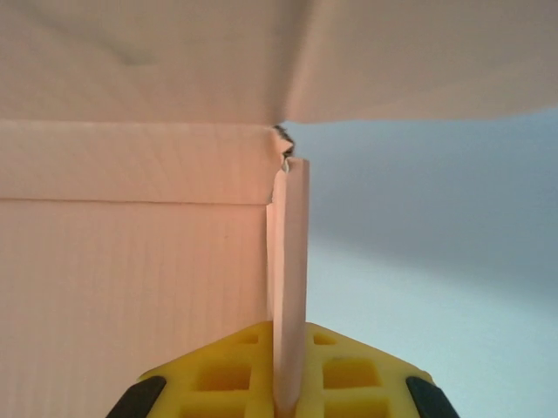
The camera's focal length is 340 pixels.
The surface at (x=182, y=269) — depth? Roughly is fine.
Answer: 12 cm
The surface at (x=39, y=345) — depth? Roughly is fine.
Answer: 11 cm
The surface at (x=520, y=257) — depth? Roughly is fine.
Answer: 21 cm
The surface at (x=404, y=276) — depth? Roughly is fine.
Answer: 25 cm
The surface at (x=2, y=218) — depth? Roughly is fine.
Answer: 12 cm
The surface at (x=211, y=333) — depth? Roughly is fine.
Answer: 11 cm
